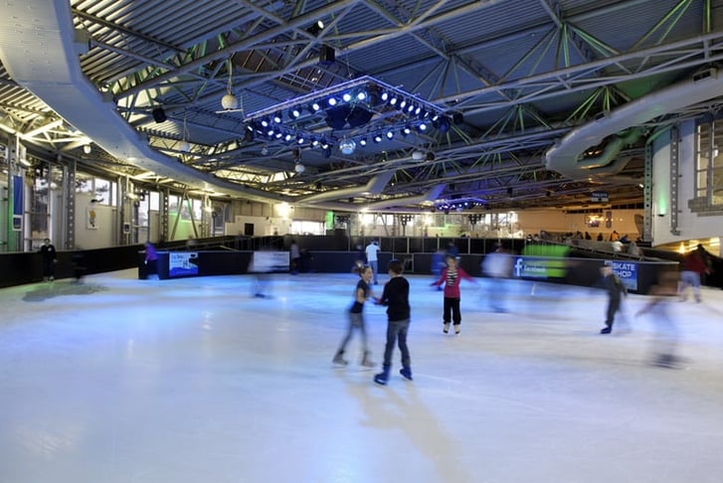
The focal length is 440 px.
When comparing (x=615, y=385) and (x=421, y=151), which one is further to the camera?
(x=421, y=151)

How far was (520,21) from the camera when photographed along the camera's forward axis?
8711 millimetres

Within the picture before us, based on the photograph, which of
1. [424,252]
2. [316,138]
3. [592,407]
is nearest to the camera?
[592,407]

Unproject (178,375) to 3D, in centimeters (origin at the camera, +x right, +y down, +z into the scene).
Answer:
(-215, 157, 521)

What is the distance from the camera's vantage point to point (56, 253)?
1597 cm

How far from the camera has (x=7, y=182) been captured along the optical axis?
49.3 ft

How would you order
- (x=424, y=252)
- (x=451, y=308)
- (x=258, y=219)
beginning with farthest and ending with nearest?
1. (x=258, y=219)
2. (x=424, y=252)
3. (x=451, y=308)

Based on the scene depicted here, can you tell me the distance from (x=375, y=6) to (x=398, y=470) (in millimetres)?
6636

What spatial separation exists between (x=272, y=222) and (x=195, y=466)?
113ft

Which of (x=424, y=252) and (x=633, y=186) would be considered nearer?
(x=424, y=252)

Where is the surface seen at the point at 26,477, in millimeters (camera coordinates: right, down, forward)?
(-2252, 1587, 2979)

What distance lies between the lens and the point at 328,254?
21422mm

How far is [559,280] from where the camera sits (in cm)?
1630

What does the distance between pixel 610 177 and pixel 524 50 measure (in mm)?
17403

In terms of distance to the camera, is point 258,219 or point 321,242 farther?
point 258,219

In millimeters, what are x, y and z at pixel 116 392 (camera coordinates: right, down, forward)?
(-2540, 1564, 4602)

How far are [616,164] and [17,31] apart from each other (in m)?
22.6

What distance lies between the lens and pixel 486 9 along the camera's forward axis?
8.26 m

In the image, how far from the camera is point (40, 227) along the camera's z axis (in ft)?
60.2

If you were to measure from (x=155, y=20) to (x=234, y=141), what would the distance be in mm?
11029

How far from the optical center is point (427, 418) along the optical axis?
13.2ft

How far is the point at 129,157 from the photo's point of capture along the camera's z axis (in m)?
15.2

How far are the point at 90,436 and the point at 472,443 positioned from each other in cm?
308
